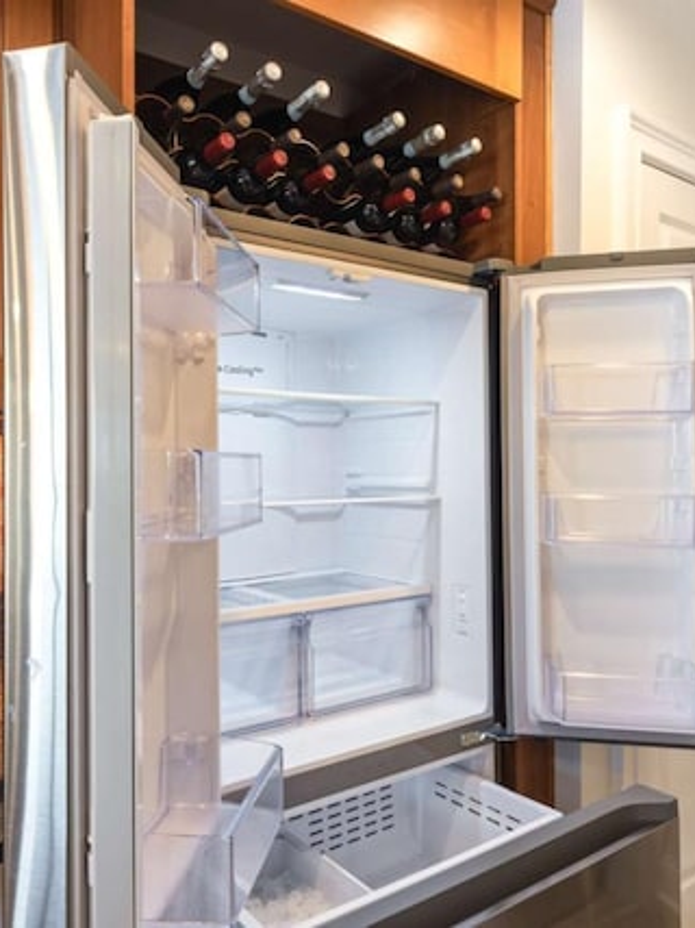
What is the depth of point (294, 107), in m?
1.31
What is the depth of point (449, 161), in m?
1.37
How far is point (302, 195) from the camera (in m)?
1.27
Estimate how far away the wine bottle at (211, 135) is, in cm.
117.5
